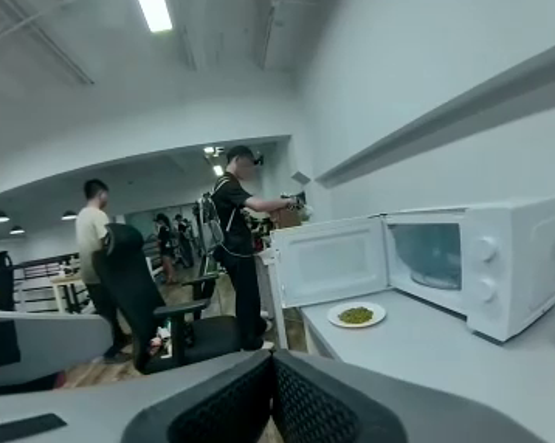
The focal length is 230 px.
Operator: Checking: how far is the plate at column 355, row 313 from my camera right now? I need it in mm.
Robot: Approximately 587 mm.
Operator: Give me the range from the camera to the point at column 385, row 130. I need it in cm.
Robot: Depth: 147.5 cm.
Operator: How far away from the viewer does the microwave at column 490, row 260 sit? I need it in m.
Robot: It's roughly 0.330 m from the lens.
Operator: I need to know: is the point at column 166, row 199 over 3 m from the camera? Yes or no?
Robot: Yes.
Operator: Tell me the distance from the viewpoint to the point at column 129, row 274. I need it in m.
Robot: Depth: 1.092 m.
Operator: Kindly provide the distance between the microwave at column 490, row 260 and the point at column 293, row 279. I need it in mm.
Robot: Approximately 510 mm.
